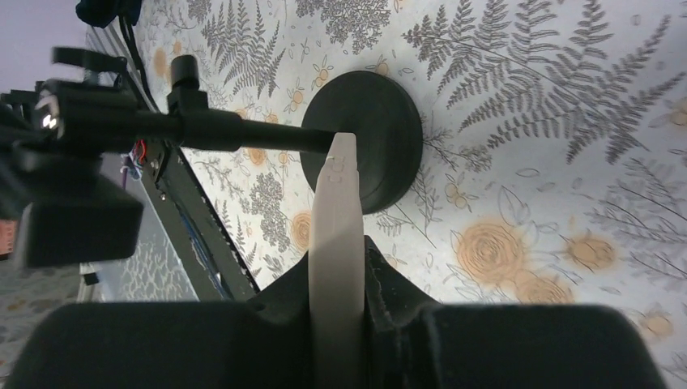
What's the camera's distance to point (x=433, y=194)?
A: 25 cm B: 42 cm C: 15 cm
A
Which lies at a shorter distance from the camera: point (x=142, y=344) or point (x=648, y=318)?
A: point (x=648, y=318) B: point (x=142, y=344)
B
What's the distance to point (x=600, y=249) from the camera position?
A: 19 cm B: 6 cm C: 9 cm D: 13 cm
A
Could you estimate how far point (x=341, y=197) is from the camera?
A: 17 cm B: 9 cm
B
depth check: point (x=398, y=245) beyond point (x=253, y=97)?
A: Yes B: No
B
